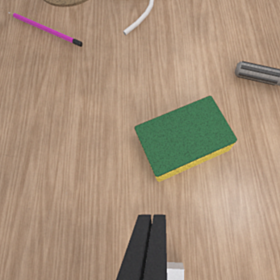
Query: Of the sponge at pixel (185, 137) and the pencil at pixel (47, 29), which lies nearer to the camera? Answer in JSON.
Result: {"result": "sponge"}
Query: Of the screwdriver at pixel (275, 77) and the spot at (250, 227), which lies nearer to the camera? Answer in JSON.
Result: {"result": "spot at (250, 227)"}
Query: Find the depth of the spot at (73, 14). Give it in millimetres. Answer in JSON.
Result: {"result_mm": 361}
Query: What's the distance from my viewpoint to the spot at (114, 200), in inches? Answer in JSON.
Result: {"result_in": 9.3}
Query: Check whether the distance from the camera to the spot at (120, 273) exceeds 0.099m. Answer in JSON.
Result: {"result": false}
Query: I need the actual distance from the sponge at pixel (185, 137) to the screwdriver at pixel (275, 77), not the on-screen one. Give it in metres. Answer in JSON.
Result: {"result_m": 0.147}
